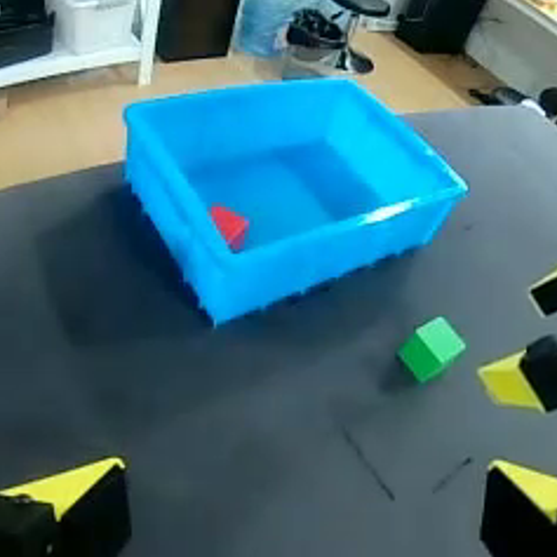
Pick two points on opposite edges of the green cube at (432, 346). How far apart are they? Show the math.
Actual size ≈ 4.1 cm
Edge pixels: (410, 369), (452, 328)
Apparent size = sqrt((452 - 410)^2 + (369 - 328)^2) = 59 px
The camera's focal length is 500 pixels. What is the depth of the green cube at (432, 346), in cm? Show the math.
Distance from the camera = focal length * actual size / apparent size = 500 * 4.1 / 59 = 34.7 cm
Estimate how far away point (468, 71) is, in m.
2.774
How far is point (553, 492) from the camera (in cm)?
8.1
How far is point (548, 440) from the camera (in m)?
0.335
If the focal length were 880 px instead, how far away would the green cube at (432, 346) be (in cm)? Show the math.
Distance from the camera = focal length * actual size / apparent size = 880 * 4.1 / 59 = 61.2 cm
